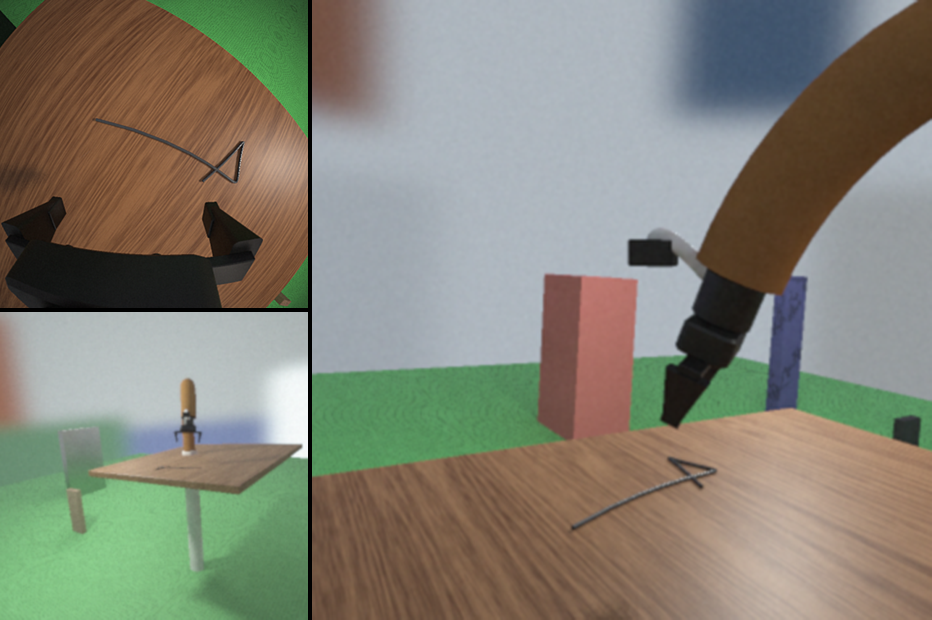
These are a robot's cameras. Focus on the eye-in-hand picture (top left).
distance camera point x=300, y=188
approximately 9.9 in

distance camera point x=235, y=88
approximately 9.1 in

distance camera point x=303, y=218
approximately 10.0 in

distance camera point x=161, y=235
approximately 8.8 in

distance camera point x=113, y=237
approximately 8.6 in

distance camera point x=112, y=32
approximately 8.4 in

